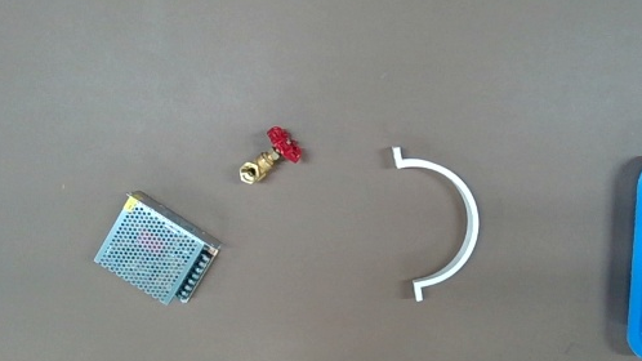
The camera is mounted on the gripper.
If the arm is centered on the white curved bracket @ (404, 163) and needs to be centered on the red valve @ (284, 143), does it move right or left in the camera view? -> Left.
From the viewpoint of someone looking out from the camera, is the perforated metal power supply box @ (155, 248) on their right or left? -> Left.
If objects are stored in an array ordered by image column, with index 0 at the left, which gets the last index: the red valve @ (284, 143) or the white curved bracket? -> The white curved bracket.
